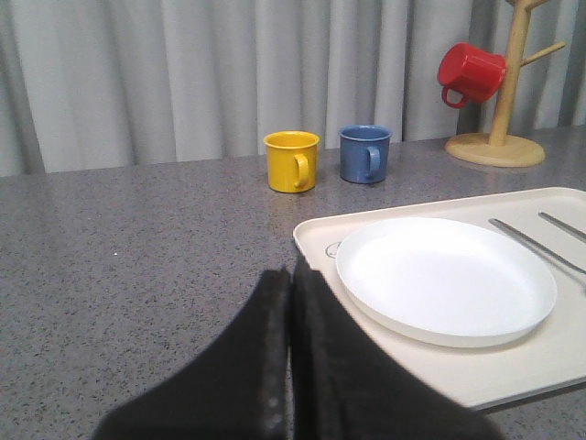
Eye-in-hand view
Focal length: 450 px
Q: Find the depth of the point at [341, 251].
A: Around 436 mm.
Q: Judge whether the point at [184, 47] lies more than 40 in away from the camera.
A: no
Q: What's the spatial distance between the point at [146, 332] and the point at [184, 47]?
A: That's roughly 469 mm.
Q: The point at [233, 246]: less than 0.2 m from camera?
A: no
